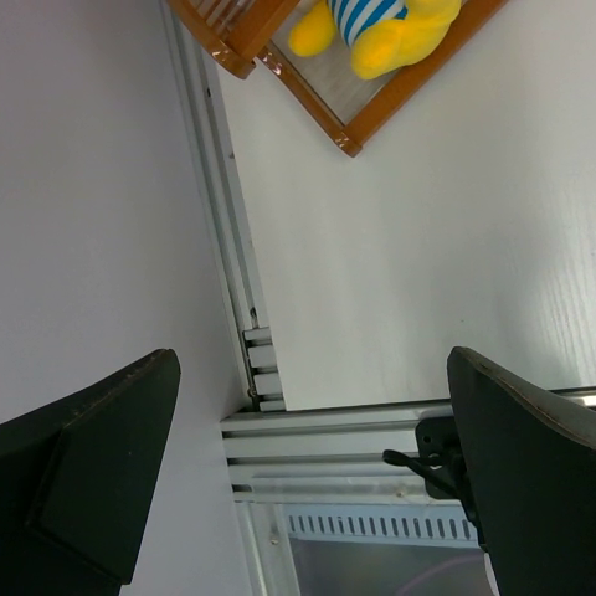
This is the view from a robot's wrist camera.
The approach-axis offset between the TCP and the blue-striped toy seen at 383,25 is 26 centimetres.
Taken left-right from the claw, the blue-striped toy seen at 383,25 is located 5 centimetres to the right.
